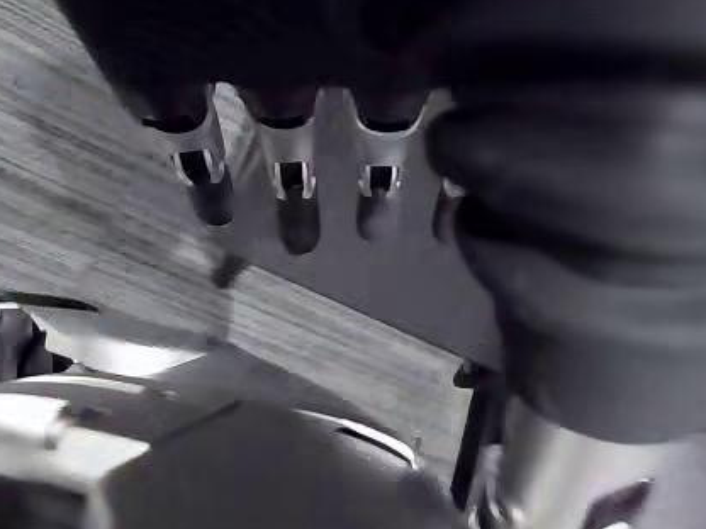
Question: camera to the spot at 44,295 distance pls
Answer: 55.0 cm.

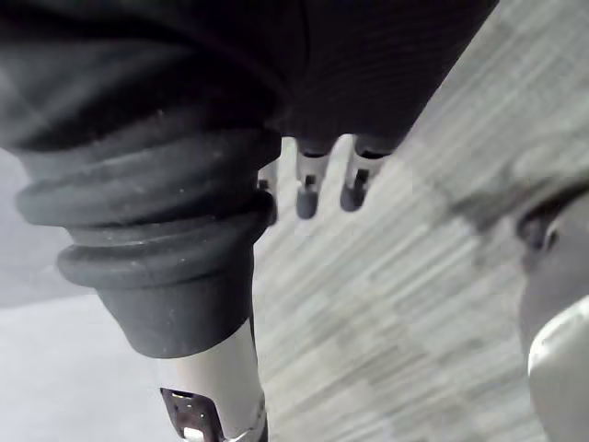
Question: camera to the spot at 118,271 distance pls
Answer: 6.1 cm.

